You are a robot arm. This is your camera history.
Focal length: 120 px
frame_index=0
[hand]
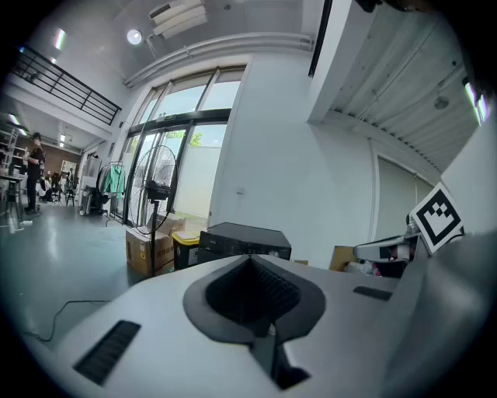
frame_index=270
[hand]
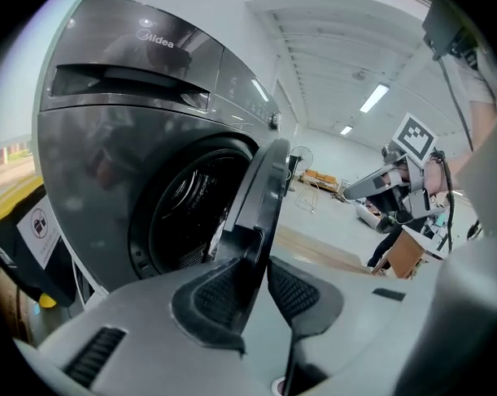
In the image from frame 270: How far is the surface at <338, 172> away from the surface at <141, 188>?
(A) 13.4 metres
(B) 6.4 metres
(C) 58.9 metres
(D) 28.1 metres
(B)
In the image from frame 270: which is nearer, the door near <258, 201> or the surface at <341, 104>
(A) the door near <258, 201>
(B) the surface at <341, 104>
(A)
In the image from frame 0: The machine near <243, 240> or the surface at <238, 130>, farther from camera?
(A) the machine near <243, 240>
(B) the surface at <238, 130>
(B)
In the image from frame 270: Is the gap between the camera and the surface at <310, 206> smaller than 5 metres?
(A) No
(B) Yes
(B)
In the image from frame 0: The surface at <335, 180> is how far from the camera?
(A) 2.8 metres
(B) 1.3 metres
(B)
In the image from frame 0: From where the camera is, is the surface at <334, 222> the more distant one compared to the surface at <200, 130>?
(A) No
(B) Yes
(A)
